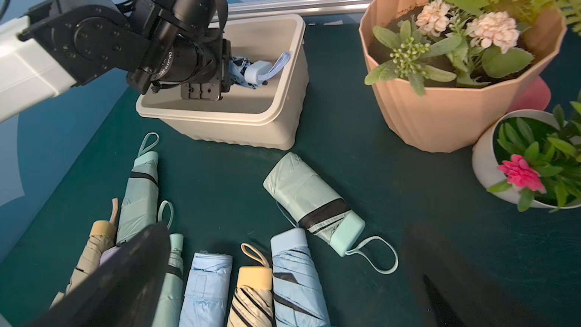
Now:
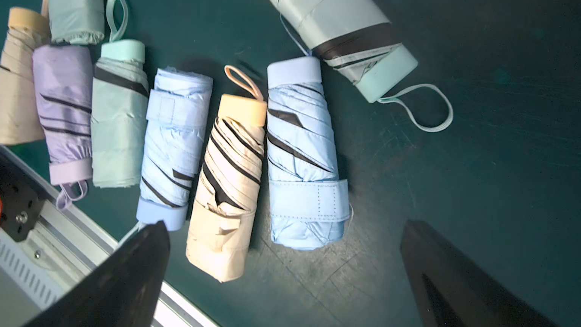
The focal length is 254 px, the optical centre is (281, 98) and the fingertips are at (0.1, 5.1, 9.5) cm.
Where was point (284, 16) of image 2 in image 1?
[278, 201]
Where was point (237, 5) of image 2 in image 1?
[247, 198]
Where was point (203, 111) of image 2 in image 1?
[225, 284]
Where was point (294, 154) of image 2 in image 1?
[293, 308]
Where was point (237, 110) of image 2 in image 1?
[251, 278]
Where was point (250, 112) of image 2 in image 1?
[260, 278]
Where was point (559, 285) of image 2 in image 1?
out of view
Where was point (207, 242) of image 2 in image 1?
out of view
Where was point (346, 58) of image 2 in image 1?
[319, 225]
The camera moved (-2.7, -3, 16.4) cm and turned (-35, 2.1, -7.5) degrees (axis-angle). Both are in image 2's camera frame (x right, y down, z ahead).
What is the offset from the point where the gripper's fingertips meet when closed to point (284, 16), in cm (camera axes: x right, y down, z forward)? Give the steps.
Match in image 1: (278, 201)
Lens distortion: small, but non-square pixels can throw off triangulation
Estimated depth ≈ 26.7 cm
Right of the camera ≈ 0.3 cm
Down from the camera ≈ -8.0 cm
Offset = (right, down, depth) − fingertips = (0.3, -8.0, 26.7) − (0.1, 5.1, 9.5) = (0.2, -13.1, 17.2) cm
If I closed now, would that point be between the fingertips? no
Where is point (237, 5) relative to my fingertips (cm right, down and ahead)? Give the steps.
Match in image 1: (247, 198)
Lens distortion: small, but non-square pixels can throw off triangulation
Estimated depth ≈ 29.7 cm
Right of the camera ≈ -5.1 cm
Down from the camera ≈ -10.1 cm
Offset = (right, down, depth) − fingertips = (-5.1, -10.1, 29.7) − (0.1, 5.1, 9.5) = (-5.2, -15.2, 20.2) cm
If I closed now, would that point be between the fingertips? no
